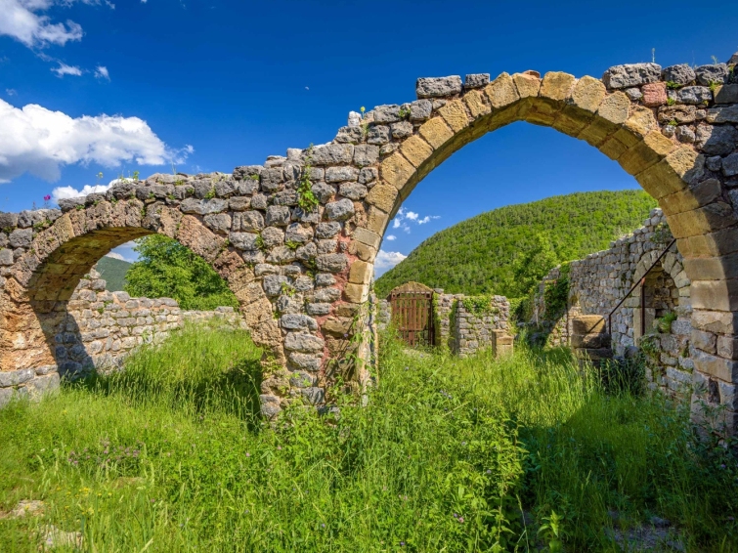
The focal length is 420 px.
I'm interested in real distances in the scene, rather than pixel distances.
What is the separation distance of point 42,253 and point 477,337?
35.0 ft

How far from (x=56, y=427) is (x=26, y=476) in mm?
955

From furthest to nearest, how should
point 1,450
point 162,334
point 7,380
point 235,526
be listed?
point 162,334 > point 7,380 > point 1,450 > point 235,526

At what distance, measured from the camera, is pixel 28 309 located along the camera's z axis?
234 inches

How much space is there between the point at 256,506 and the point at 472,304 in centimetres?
1076

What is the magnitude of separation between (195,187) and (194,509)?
11.9 feet

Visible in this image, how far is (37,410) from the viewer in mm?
5139

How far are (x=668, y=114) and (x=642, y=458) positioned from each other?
134 inches

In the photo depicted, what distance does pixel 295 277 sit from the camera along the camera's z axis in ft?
15.6

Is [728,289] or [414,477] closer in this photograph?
[414,477]

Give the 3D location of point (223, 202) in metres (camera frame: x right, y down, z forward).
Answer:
(-1.76, -0.89, 5.00)

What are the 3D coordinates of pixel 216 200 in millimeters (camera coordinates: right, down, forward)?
(-1849, -918, 5015)

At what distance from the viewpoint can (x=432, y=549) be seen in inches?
95.7

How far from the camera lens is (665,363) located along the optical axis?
5.93 metres

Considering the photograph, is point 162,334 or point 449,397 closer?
point 449,397

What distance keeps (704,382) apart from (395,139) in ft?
13.7

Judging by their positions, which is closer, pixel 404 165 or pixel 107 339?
pixel 404 165

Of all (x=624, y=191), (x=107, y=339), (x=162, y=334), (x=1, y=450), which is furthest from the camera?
(x=624, y=191)

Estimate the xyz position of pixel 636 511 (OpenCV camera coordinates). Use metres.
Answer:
(2.06, 1.81, 3.24)

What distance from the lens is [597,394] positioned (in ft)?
19.4

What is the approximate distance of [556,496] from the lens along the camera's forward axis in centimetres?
340

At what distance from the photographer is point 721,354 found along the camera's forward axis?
416 centimetres

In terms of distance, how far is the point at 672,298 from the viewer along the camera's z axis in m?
7.63
